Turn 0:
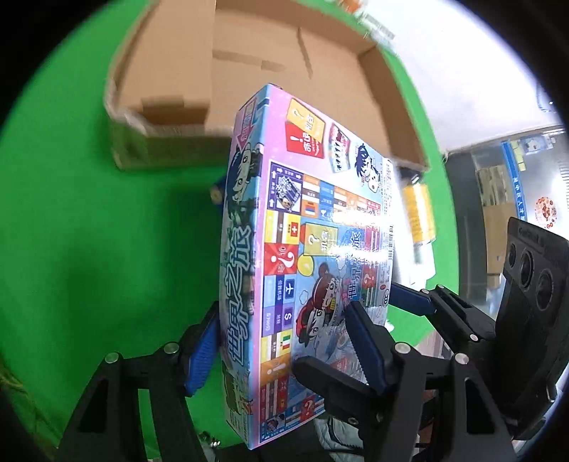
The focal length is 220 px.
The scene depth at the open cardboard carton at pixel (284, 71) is nine inches.
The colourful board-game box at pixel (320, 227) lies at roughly four inches from the camera.
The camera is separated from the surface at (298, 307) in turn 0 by four inches.
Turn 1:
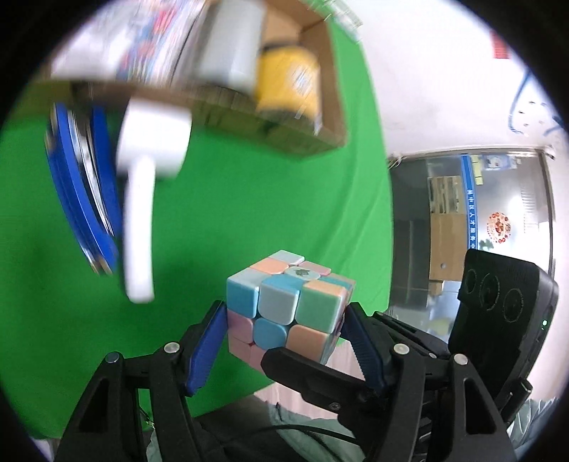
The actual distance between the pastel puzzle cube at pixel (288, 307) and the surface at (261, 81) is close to seven inches.
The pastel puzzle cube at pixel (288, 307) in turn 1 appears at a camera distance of four inches.
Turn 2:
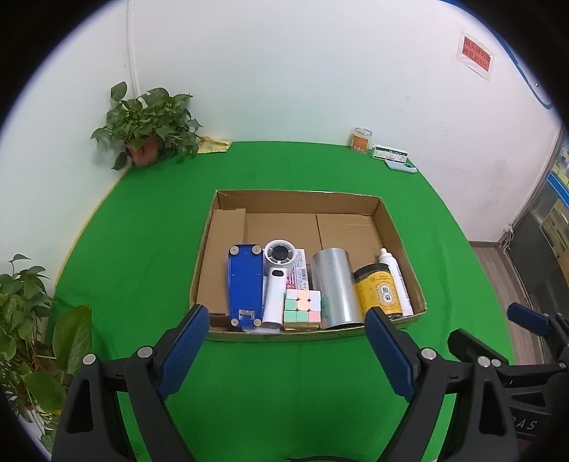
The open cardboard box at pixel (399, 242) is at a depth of eighteen inches.
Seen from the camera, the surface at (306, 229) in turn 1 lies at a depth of twelve inches.
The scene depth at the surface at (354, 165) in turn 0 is five inches.
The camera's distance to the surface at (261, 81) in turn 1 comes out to six inches.
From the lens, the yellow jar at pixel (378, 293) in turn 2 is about fourteen inches away.
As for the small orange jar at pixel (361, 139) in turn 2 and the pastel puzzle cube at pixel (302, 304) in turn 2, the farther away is the small orange jar.
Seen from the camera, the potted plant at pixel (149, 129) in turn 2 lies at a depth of twenty-three inches.
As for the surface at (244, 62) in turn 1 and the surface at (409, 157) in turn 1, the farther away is the surface at (409, 157) in turn 1.
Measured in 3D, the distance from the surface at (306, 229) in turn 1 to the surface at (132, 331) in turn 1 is ten inches.
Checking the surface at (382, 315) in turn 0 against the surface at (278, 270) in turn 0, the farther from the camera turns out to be the surface at (382, 315) in turn 0.
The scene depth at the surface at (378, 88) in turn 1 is forty inches.
